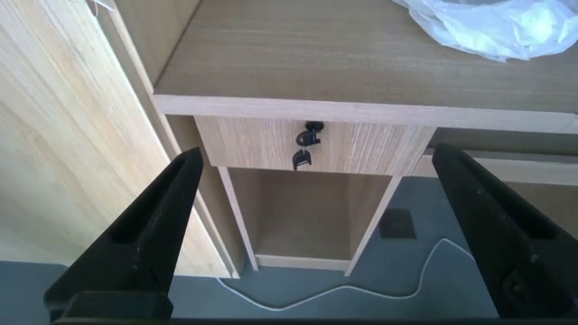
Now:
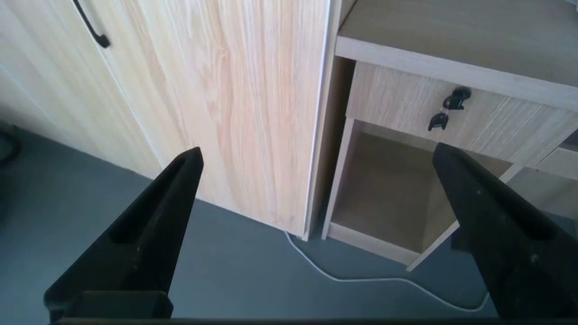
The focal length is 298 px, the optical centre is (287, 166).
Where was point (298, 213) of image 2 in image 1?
[213, 260]
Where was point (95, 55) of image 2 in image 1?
out of view
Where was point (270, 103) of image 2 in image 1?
[119, 172]
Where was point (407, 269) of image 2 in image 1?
[345, 274]
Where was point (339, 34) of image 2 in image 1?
[155, 93]
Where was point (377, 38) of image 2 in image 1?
[199, 88]
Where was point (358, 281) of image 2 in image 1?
[300, 303]
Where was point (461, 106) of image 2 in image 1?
[317, 140]
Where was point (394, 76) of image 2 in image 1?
[238, 121]
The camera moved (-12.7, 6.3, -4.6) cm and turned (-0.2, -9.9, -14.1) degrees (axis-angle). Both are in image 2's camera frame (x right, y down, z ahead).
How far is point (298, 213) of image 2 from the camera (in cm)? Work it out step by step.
Same point in image 1: (213, 260)
Lens distortion: small
Without the rotation = (213, 260) rotated by (0.2, 9.9, 14.1) degrees = (246, 242)
Disparity in x = 246 - 298 = -52 px
Pixels from centre = 246 - 287 = -41 px
Depth = (focal length * move right - pixels from centre * move ahead) / disparity = (298 * (-12.7) - (-41) * (-4.6)) / (-52) = (-3784.6 - 188.6) / (-52) = -3973.2 / (-52) = 76.4 cm
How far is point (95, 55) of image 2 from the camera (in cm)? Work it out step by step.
Same point in image 1: out of view, so can't triangulate
Depth: about 54.7 cm
